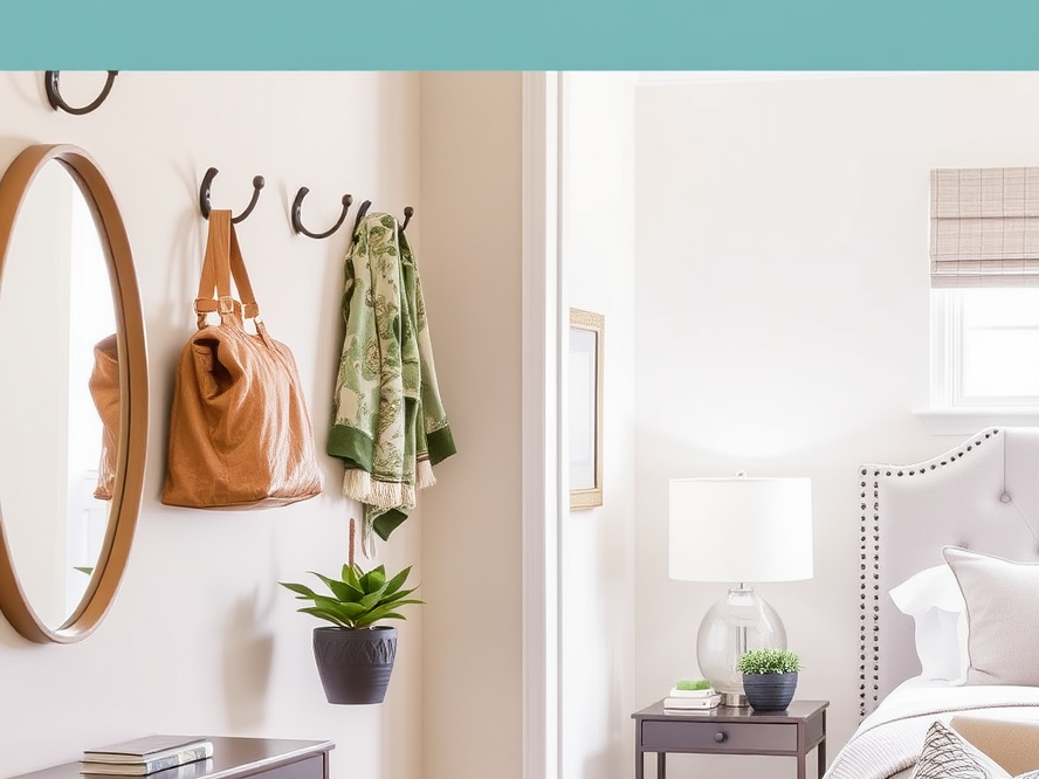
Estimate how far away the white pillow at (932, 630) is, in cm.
524.6
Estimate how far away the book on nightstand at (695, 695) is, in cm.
523.4
